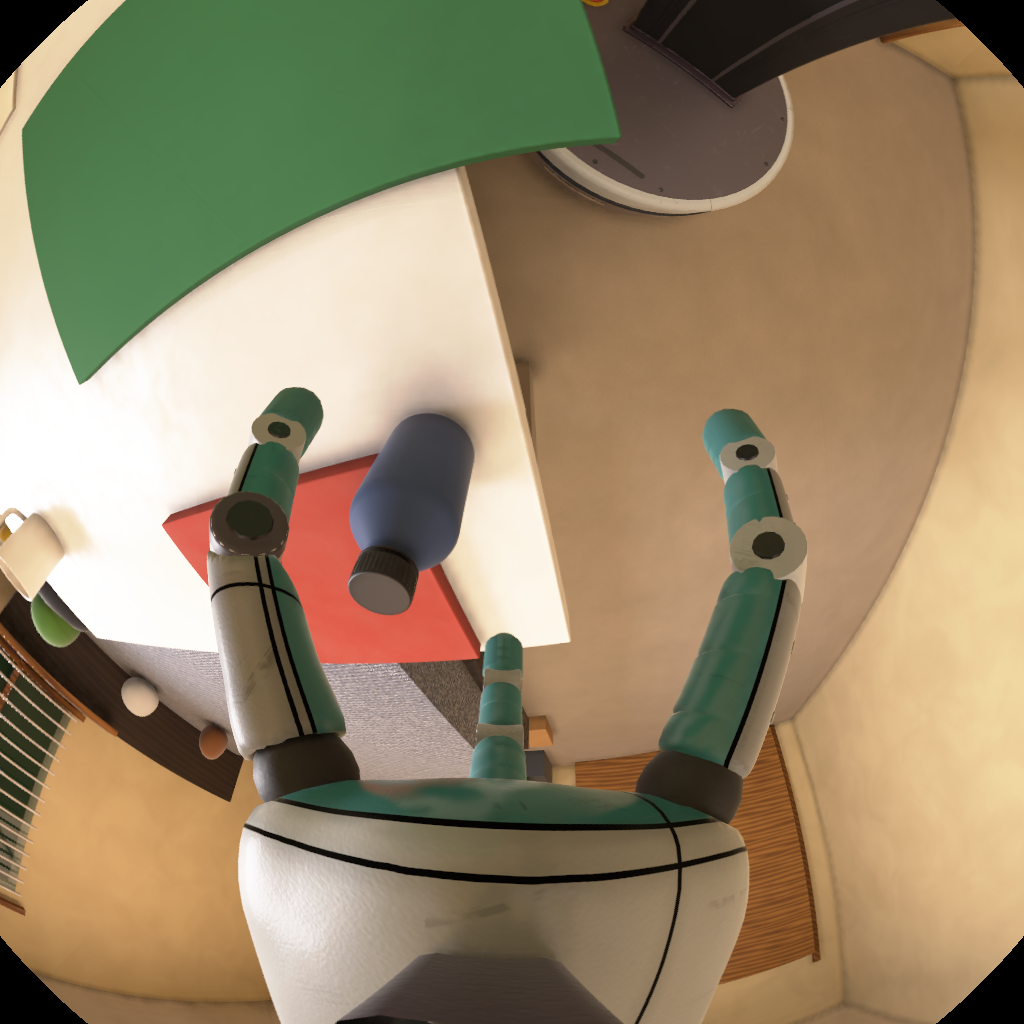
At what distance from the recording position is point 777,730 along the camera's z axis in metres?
2.401

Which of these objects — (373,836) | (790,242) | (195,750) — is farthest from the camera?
(195,750)

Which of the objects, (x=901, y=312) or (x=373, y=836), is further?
(x=901, y=312)

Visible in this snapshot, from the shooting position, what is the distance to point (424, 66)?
0.328 ft

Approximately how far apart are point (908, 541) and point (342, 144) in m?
2.253

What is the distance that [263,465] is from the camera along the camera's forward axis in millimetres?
69

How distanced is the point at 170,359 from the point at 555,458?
3.101ft

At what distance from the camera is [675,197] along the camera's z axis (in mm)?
476

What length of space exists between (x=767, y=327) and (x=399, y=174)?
1.018 metres

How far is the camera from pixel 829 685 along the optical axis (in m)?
1.925

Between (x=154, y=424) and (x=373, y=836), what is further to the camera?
(x=154, y=424)

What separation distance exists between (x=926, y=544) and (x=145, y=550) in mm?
2396

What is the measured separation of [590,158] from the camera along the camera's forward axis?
1.475ft

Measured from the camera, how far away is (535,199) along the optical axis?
0.673 metres

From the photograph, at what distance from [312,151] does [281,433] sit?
6.93 inches

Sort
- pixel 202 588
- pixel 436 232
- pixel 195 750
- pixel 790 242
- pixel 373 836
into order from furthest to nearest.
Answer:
pixel 195 750 > pixel 790 242 > pixel 202 588 > pixel 436 232 > pixel 373 836

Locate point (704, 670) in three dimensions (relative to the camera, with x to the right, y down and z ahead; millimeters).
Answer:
(28, 23, 51)

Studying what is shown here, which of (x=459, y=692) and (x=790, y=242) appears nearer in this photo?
(x=790, y=242)

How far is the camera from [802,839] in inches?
63.77

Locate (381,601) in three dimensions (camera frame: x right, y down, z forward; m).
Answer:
(-0.054, 0.037, 0.157)

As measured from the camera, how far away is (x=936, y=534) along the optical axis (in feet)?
3.352

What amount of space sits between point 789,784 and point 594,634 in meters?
2.370

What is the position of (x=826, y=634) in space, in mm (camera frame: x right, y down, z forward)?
(1715, 668, 1643)
